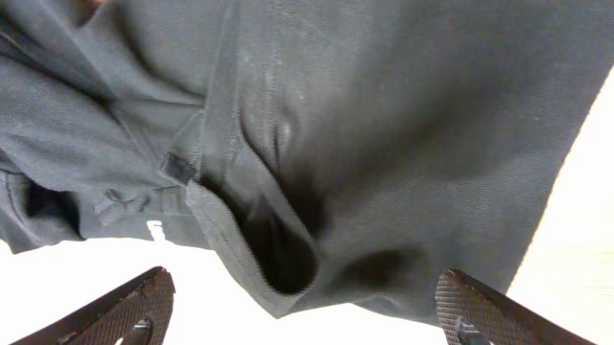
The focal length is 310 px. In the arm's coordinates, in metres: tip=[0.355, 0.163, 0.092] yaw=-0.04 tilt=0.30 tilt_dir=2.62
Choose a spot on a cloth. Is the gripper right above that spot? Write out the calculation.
Cloth: at (385, 190)
Spot straight below the gripper: (347, 186)
Gap right in the picture ≈ 0.021 m
Gap up in the picture ≈ 0.000 m
Picture right, in the arm's axes = (cos(yaw), sin(yaw)) = (cos(-0.04), sin(-0.04)) = (0.999, -0.040)
Picture up, in the arm's axes = (-sin(yaw), cos(yaw)) = (0.040, 0.999)
Move = gap right × picture right + gap up × picture up = 0.021 × (0.999, -0.040) + 0.000 × (0.040, 0.999) = (0.021, -0.001) m
Goal = tip + move = (0.355, 0.163) + (0.021, -0.001) = (0.376, 0.162) m
Distance to move = √(0.021² + (-0.001)²) = 0.021 m
Lined up (within 0.02 m)? 0.021 ≥ 0.02, so no
